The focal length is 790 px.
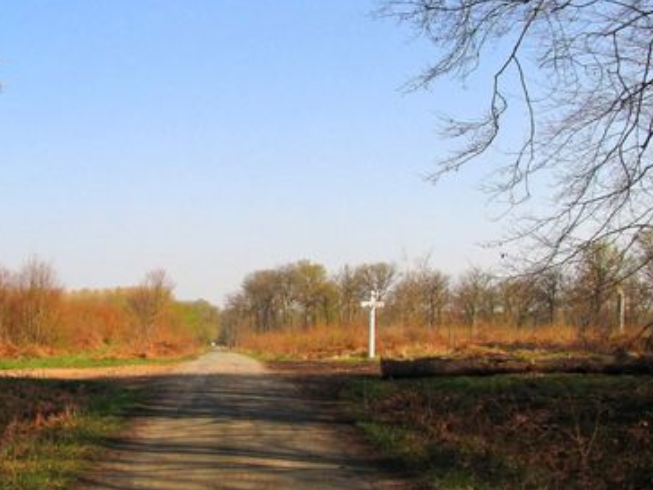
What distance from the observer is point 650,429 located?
383 inches

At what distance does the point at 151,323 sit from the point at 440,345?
142ft

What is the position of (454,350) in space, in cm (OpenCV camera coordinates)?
(518, 434, 3293)

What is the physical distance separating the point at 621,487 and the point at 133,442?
6.29m

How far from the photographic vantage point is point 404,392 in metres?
16.3

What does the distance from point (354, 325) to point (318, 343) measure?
12.6ft

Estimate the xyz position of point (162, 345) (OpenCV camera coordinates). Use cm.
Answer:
(-1362, 835, 6437)

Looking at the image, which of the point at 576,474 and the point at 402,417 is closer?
the point at 576,474

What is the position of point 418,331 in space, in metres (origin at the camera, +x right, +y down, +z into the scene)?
(4.94, 4.69, 43.53)

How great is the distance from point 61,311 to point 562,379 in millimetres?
42595

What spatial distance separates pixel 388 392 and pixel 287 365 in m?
21.5

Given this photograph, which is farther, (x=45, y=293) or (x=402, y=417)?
(x=45, y=293)

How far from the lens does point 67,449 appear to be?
9924mm

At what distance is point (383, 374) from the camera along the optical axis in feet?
66.0

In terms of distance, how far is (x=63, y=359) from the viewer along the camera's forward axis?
40836 mm

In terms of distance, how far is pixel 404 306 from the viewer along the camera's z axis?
1990 inches

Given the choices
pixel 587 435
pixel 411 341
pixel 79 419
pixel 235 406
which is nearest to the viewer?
pixel 587 435

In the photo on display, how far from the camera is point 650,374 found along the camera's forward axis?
50.4ft

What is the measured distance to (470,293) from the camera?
155ft

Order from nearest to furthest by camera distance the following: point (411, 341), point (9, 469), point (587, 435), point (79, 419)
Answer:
1. point (9, 469)
2. point (587, 435)
3. point (79, 419)
4. point (411, 341)

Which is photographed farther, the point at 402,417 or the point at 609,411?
the point at 402,417

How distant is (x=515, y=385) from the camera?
15.0m

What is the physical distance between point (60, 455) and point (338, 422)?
505 cm
